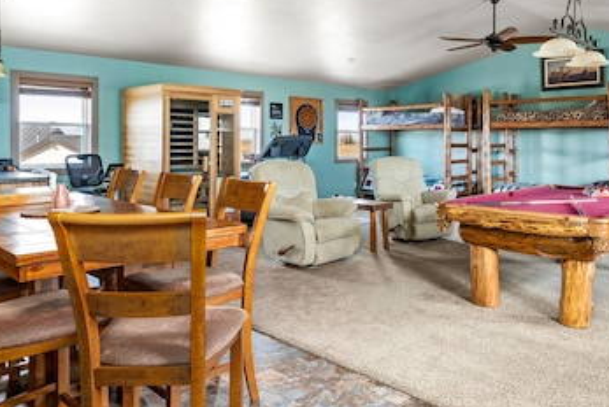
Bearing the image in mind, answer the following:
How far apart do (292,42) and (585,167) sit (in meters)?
4.95

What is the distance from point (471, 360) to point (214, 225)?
1596mm

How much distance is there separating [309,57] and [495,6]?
8.81ft

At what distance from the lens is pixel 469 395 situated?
259cm

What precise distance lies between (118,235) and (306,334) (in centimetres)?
213

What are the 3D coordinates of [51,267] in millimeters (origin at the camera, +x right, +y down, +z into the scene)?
(-849, 212, 1978)

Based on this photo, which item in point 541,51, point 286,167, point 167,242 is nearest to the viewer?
point 167,242

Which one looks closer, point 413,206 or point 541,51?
point 541,51

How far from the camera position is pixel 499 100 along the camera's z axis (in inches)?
327

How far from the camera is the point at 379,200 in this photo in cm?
640

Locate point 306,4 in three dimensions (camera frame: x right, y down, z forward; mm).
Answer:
(30, -2122, 5757)

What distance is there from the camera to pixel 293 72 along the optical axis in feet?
28.5

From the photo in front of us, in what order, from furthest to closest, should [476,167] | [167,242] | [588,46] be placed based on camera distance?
[476,167] → [588,46] → [167,242]

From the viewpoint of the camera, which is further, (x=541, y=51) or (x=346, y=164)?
(x=346, y=164)

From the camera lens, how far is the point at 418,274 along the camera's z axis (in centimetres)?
483

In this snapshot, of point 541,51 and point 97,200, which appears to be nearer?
point 97,200

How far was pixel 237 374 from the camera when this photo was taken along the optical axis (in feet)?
6.91

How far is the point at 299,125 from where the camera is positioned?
9256 millimetres

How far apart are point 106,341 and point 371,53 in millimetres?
6868

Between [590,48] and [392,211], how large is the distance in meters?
2.73

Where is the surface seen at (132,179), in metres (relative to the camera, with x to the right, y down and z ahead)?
(-1.18, -0.17, 3.96)

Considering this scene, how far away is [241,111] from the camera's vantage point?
26.6 ft

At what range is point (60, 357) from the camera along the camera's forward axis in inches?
89.7
